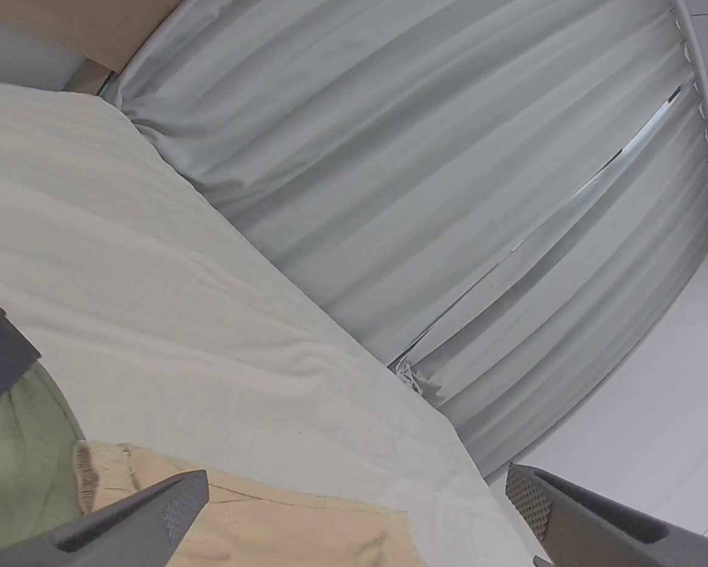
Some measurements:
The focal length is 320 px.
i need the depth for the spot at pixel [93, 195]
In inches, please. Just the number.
15.2

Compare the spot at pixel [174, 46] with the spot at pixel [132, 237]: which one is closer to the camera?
spot at pixel [132, 237]

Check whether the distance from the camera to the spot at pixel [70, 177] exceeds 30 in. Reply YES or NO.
NO

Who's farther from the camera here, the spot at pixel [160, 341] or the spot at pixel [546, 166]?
spot at pixel [546, 166]

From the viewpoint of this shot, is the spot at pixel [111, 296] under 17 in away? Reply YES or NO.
YES

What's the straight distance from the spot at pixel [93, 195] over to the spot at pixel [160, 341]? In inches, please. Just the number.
10.7

